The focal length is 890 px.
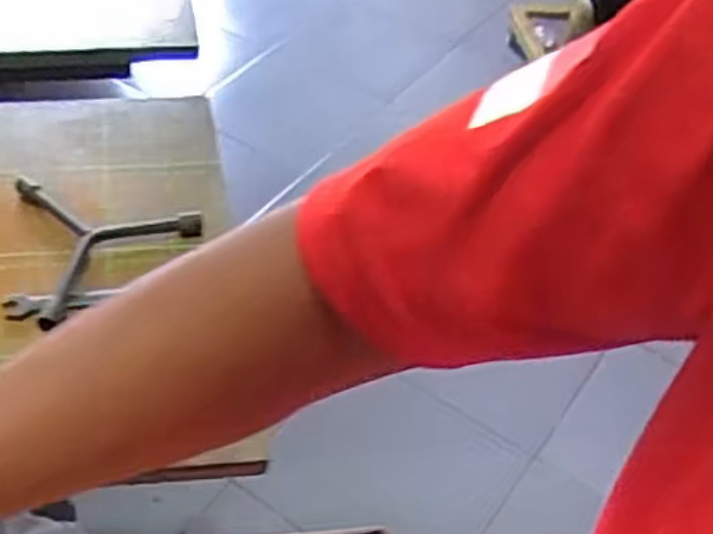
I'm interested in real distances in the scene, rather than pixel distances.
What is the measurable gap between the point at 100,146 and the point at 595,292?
0.540 m

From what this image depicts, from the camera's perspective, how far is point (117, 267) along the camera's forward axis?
670 millimetres

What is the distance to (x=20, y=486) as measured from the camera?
329mm

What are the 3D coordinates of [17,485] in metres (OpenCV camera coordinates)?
(-0.133, 0.086, 0.328)

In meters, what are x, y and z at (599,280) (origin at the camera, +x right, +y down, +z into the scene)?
(0.075, 0.005, 0.305)

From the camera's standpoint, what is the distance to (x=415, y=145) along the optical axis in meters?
0.329

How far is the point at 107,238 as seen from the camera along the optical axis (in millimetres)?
670

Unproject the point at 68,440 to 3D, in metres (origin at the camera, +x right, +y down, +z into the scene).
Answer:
(-0.114, 0.068, 0.333)

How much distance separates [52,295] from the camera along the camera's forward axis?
0.612 m

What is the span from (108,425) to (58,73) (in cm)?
63.2

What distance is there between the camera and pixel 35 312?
613 mm

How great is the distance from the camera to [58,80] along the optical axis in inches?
34.68

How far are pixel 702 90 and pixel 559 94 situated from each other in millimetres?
43

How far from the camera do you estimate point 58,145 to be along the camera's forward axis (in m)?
0.745

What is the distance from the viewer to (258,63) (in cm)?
246.0
